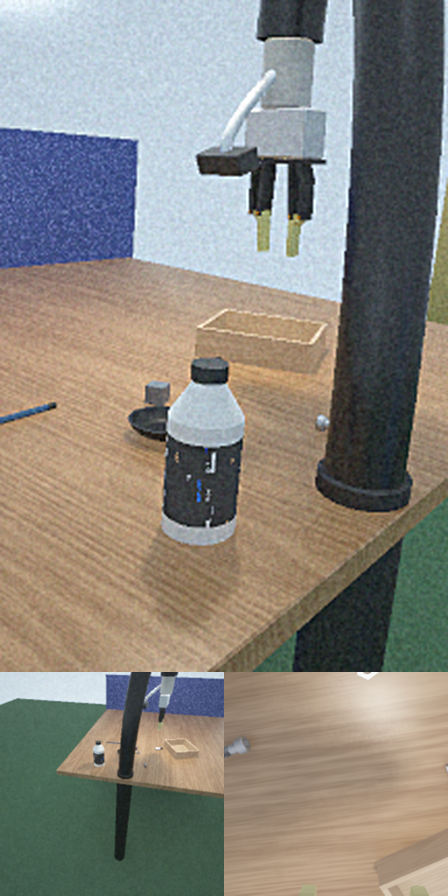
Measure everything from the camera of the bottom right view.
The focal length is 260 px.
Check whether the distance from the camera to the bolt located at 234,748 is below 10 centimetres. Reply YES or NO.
NO
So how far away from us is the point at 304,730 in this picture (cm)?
That's 28.1 centimetres.
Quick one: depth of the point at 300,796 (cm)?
About 31.0 centimetres.
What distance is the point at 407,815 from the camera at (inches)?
12.2 inches, roughly.
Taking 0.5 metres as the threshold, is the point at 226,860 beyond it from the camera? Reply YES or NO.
NO
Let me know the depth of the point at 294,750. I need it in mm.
Depth: 290 millimetres.
